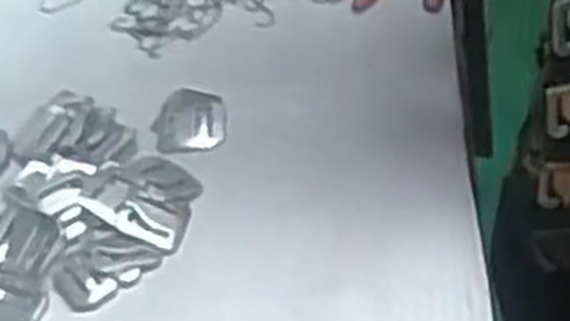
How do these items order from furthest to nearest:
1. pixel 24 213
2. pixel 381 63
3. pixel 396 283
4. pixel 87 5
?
1. pixel 87 5
2. pixel 381 63
3. pixel 24 213
4. pixel 396 283

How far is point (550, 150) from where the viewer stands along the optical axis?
0.702 metres

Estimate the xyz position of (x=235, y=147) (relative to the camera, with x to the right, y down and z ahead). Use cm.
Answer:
(-3.1, -0.8, 70.0)

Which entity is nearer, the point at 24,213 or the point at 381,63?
the point at 24,213

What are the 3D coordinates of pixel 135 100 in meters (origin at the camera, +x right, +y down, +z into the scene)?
(-0.097, -0.039, 0.733)

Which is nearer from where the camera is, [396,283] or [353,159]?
[396,283]

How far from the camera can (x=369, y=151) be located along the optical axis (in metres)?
0.683

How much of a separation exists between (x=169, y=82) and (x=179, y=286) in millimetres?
176

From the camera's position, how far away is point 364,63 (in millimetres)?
736

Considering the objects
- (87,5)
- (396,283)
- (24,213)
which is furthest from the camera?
(87,5)

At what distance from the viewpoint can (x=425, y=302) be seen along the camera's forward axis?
0.583 m

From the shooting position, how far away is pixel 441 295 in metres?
0.586

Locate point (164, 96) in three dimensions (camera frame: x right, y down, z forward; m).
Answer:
(-0.078, -0.042, 0.736)

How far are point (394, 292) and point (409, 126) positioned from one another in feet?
0.462

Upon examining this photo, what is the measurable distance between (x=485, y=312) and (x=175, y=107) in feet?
0.852

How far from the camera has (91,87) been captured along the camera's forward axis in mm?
740

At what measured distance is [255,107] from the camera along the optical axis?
2.351ft

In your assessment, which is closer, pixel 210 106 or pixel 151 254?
pixel 151 254

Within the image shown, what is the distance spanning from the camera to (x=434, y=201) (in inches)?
25.35

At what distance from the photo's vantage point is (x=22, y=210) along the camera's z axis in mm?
659

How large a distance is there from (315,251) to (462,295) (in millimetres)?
89

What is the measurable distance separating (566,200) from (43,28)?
0.384 m

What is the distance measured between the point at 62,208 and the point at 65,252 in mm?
30
